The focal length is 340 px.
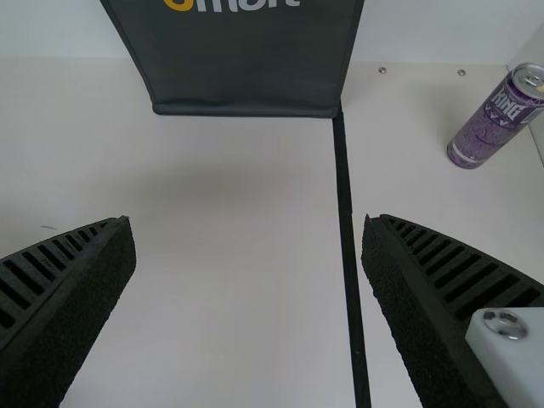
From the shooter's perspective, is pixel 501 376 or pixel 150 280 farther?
pixel 150 280

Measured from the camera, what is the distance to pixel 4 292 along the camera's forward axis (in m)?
0.08

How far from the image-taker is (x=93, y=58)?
0.59 meters

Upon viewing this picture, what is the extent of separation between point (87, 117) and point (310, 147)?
0.36 meters

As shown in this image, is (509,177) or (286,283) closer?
(286,283)

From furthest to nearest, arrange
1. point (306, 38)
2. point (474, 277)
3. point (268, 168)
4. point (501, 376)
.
1. point (268, 168)
2. point (306, 38)
3. point (474, 277)
4. point (501, 376)

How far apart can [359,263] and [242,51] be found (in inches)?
12.31

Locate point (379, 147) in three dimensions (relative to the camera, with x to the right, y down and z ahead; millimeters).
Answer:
(165, -87, 516)

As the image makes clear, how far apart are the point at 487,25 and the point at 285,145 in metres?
0.38

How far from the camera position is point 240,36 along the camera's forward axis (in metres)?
0.40

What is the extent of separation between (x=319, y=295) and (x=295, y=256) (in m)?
0.06

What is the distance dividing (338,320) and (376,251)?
0.34 m

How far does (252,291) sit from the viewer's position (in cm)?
42.2

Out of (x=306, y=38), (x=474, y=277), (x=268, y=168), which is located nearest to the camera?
(x=474, y=277)

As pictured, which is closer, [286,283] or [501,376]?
[501,376]

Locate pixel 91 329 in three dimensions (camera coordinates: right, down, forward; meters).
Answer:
(-0.047, 0.033, 0.086)

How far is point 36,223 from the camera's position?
1.498ft

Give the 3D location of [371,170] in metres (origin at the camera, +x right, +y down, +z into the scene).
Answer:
(0.148, -0.050, 0.498)

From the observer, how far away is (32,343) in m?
0.07

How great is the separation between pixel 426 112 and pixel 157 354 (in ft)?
1.74

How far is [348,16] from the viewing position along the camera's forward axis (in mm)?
391

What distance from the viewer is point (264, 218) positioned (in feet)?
1.52

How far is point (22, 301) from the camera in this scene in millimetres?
74
